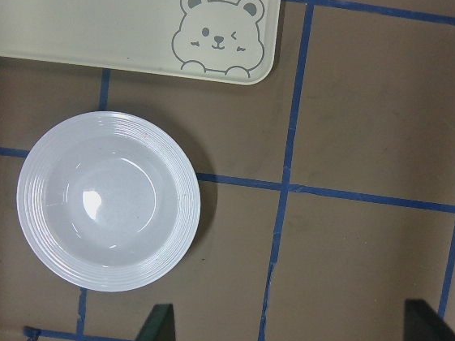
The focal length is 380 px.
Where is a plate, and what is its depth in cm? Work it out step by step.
Location: (108, 189)
Opposite edges: (17, 201), (199, 201)
Size in the image = 199 - 17 = 182 px
True size ≈ 22.1 cm
Distance from the camera = focal length × true size / size in the image = 380 × 22.1 / 182 = 46.1 cm
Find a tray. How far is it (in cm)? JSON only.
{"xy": [209, 29], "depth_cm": 47.2}
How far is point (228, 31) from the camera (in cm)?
47.3
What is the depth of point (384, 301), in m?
0.512
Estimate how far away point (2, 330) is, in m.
0.506
